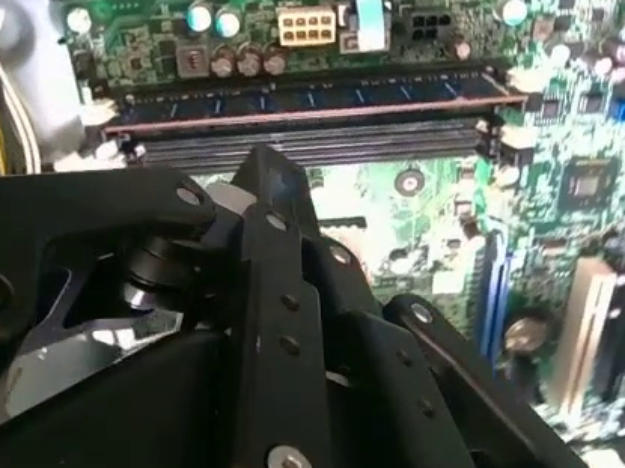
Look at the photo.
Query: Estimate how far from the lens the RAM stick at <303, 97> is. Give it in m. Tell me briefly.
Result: 0.198m or so.
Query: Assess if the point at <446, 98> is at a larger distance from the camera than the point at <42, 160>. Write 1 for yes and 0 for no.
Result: 0
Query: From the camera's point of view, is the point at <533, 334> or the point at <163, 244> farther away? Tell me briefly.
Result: The point at <533, 334> is farther.
